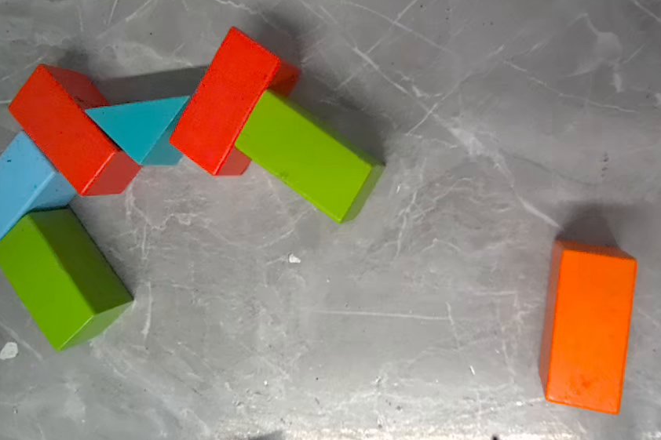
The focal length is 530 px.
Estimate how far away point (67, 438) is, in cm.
29.4
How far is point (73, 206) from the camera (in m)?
0.292
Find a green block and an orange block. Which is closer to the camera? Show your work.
Green block: at (71, 290), depth ≈ 26.1 cm
Orange block: at (589, 313), depth ≈ 21.4 cm
Compare the depths: 21.4 < 26.1
Closer to the camera: orange block
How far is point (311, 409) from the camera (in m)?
0.267
